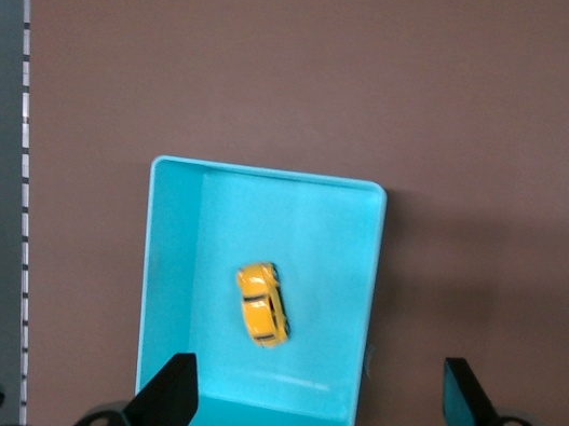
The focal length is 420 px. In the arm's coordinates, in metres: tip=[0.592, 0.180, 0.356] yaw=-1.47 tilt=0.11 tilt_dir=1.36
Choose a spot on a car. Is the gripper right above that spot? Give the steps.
Car: at (266, 321)
Spot straight below the gripper: (371, 258)
Error right in the picture ~ -0.125 m
Error up in the picture ~ -0.071 m
Picture right, in the arm's axes = (cos(yaw), sin(yaw)) = (cos(-1.47), sin(-1.47)) = (0.101, -0.995)
Picture up, in the arm's axes = (-sin(yaw), cos(yaw)) = (0.995, 0.101)
Move = error right * picture right + error up * picture up = -0.125 * (0.101, -0.995) + (-0.071) * (0.995, 0.101) = (-0.083, 0.117) m
Target = tip + move = (0.592, 0.180) + (-0.083, 0.117) = (0.509, 0.297) m
Distance to move = sqrt((-0.083)**2 + 0.117**2) = 0.143 m
Lined up (within 0.02 m)? 0.143 >= 0.02, so no
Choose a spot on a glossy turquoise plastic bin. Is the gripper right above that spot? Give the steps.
Glossy turquoise plastic bin: at (278, 407)
Spot straight below the gripper: (371, 258)
Error right in the picture ~ -0.126 m
Error up in the picture ~ -0.197 m
Picture right, in the arm's axes = (cos(yaw), sin(yaw)) = (cos(-1.47), sin(-1.47)) = (0.101, -0.995)
Picture up, in the arm's axes = (-sin(yaw), cos(yaw)) = (0.995, 0.101)
Move = error right * picture right + error up * picture up = -0.126 * (0.101, -0.995) + (-0.197) * (0.995, 0.101) = (-0.209, 0.105) m
Target = tip + move = (0.592, 0.180) + (-0.209, 0.105) = (0.383, 0.285) m
Distance to move = sqrt((-0.209)**2 + 0.105**2) = 0.234 m
Lined up (within 0.02 m)? 0.234 >= 0.02, so no
